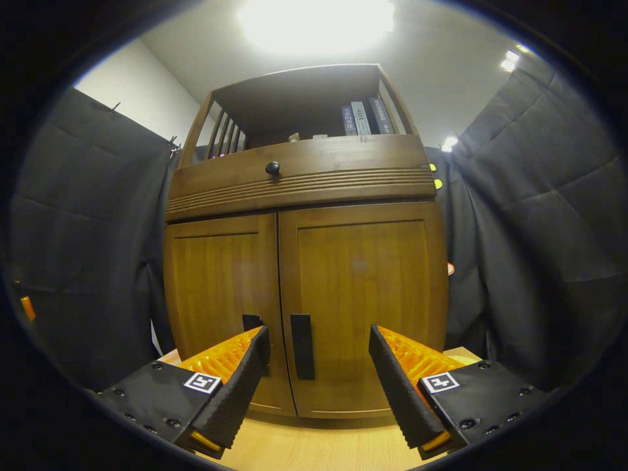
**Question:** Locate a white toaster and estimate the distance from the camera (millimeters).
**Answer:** white toaster not visible

**Question:** So how far away from us is the brown wooden shoe cabinet at (307, 261) in this picture in millimeters? Digits only.
**Answer:** 322

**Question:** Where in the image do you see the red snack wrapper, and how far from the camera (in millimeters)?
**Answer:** not in this picture

